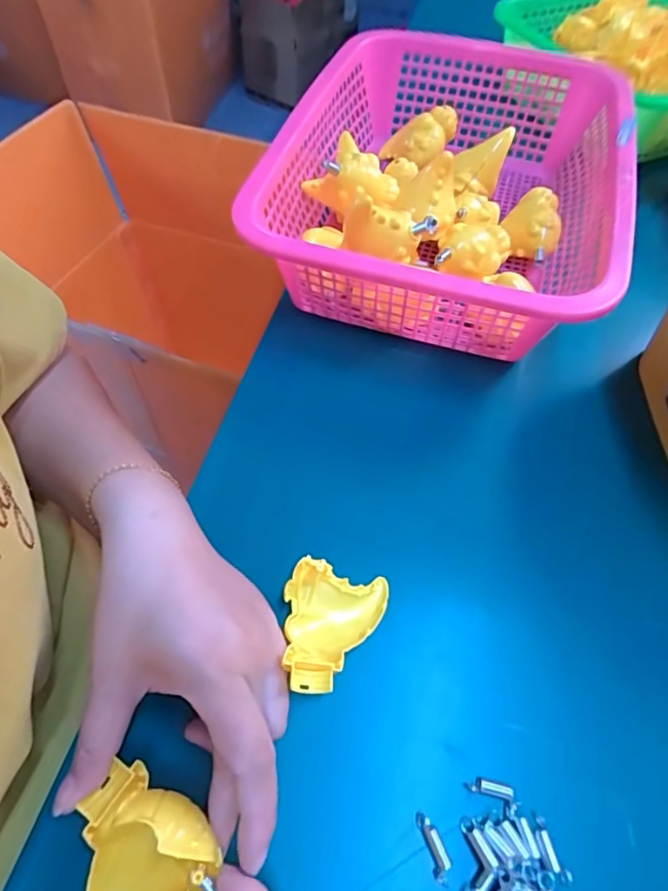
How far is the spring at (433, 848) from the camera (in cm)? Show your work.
Endpoints: (420, 812), (444, 884)
Physical size: about 3.5 cm
Size in the image = sqrt((444 - 420)^2 + (884 - 812)^2) = 76 px
Focal length: about 510 px
Depth = focal length * physical size / size in the image = 510 * 3.5 / 76 = 23.5 cm
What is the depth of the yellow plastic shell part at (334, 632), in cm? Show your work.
Endpoints: (323, 559), (323, 694)
Physical size: about 7.3 cm
Size in the image = 694 - 559 = 135 px
Depth = focal length * physical size / size in the image = 510 * 7.3 / 135 = 27.6 cm
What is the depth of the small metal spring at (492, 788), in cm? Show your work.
Endpoints: (464, 784), (514, 799)
Physical size: about 2.6 cm
Size in the image = sqrt((514 - 464)^2 + (799 - 784)^2) = 52 px
Depth = focal length * physical size / size in the image = 510 * 2.6 / 52 = 25.5 cm
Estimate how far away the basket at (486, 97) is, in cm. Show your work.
Endpoints: (234, 199), (637, 199)
Physical size: about 34.4 cm
Size in the image = 637 - 234 = 403 px
Depth = focal length * physical size / size in the image = 510 * 34.4 / 403 = 43.5 cm
